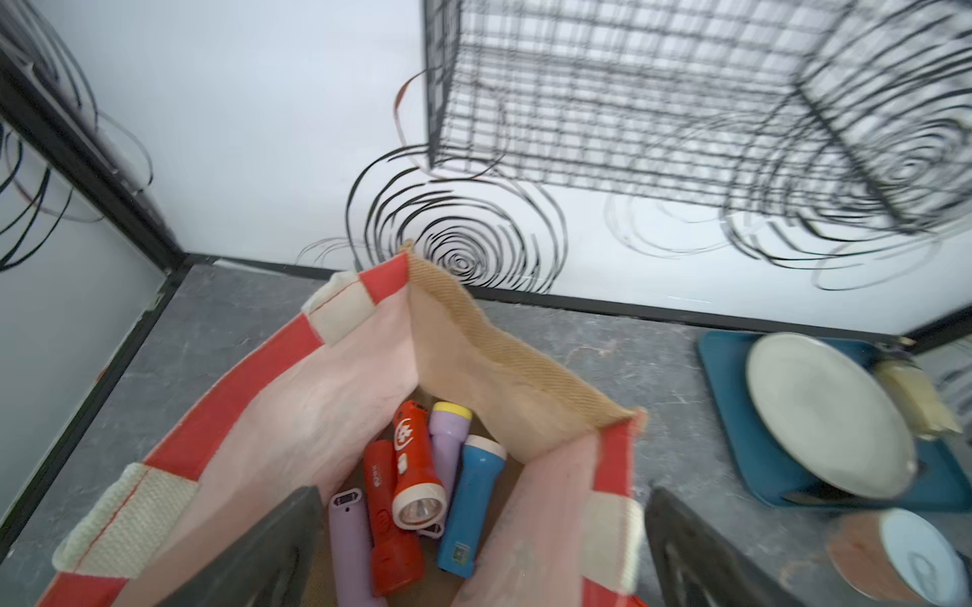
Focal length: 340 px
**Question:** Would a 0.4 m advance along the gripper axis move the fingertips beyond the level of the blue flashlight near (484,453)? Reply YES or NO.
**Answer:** YES

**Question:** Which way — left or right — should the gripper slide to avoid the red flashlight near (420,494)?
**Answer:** right

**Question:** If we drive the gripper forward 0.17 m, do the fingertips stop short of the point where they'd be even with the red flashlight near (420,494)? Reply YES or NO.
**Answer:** NO

